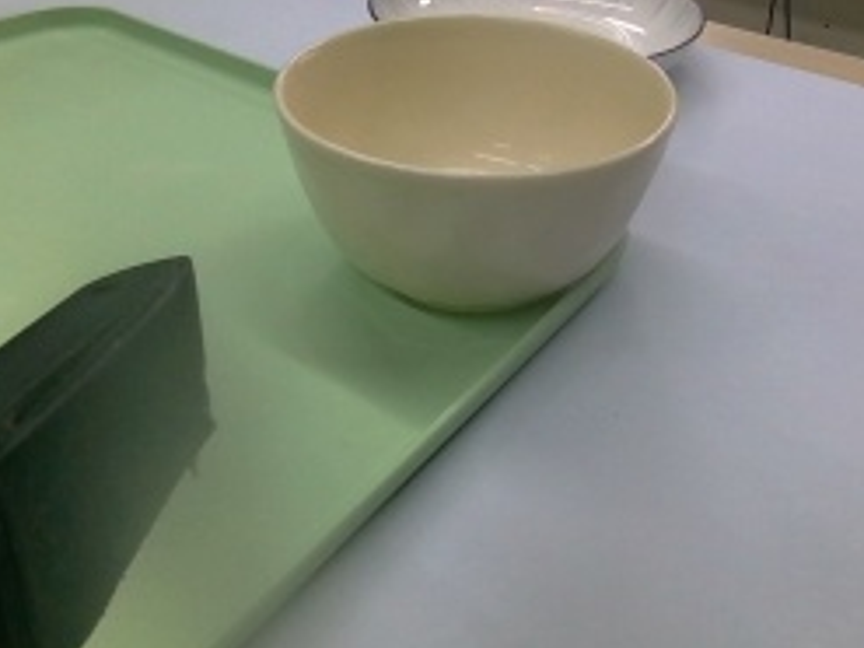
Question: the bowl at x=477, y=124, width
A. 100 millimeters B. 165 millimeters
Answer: A. 100 millimeters

